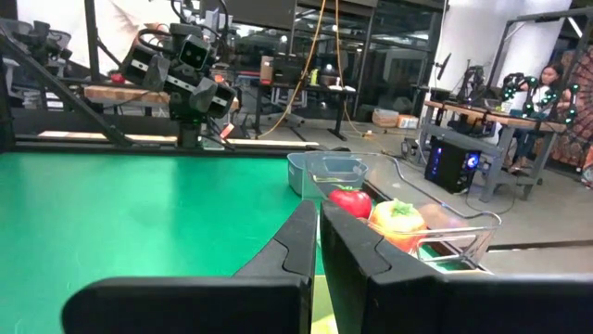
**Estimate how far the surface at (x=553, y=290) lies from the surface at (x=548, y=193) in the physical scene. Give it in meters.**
About 4.382 m.

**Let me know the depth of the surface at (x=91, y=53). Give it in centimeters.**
About 154.4 cm.

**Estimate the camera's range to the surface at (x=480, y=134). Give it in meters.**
About 3.129 m.

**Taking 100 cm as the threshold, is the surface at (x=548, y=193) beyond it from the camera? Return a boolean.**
True

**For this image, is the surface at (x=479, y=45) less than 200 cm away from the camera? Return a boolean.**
False

